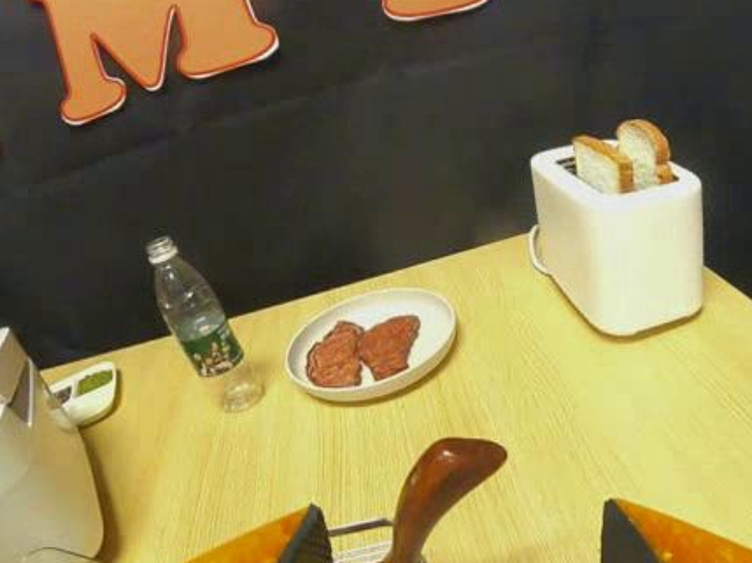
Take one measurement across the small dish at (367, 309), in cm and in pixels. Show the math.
Real size ~ 21.2 cm
Opposite edges: (287, 374), (455, 318)
Size in pixels = sqrt((455 - 287)**2 + (374 - 318)**2) = 177 px
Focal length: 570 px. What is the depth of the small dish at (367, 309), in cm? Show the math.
Depth = focal length * real size / size in pixels = 570 * 21.2 / 177 = 68.3 cm
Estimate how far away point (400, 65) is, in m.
0.783
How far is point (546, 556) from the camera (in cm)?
33.8
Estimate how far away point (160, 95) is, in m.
0.727
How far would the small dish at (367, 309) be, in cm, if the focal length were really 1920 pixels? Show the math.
Depth = focal length * real size / size in pixels = 1920 * 21.2 / 177 = 230.0 cm
